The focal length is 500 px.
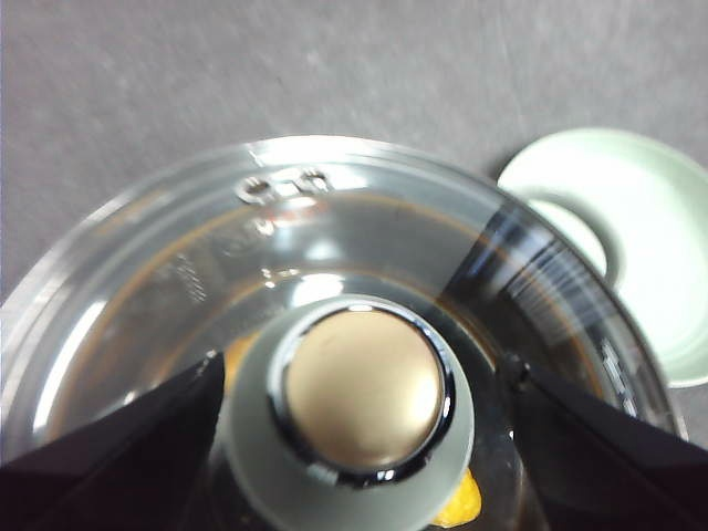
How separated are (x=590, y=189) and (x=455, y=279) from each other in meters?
0.205

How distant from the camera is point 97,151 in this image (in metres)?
0.376

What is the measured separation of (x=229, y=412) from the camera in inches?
5.68

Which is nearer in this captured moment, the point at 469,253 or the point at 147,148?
the point at 469,253

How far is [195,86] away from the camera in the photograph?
0.412 metres

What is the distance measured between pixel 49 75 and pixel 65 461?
1.394ft

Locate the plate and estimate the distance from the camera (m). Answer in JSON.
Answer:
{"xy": [631, 245], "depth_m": 0.376}

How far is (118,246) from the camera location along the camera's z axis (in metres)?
0.199

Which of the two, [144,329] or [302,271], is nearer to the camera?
[144,329]

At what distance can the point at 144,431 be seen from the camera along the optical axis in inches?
3.56

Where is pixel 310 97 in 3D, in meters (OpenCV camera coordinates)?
(-0.043, -0.140, 0.418)

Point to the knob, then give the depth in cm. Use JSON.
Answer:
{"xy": [360, 392], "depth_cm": 12.3}

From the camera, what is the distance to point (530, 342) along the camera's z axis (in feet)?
0.778

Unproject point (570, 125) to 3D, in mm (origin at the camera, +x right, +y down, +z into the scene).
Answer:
(177, -120, 429)

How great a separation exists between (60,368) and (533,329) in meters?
0.197

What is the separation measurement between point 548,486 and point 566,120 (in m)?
0.393

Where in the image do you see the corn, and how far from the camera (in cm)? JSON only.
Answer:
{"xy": [464, 510], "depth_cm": 21.9}

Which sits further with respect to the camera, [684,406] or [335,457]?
[684,406]

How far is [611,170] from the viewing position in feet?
1.319

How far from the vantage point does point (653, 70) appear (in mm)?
469
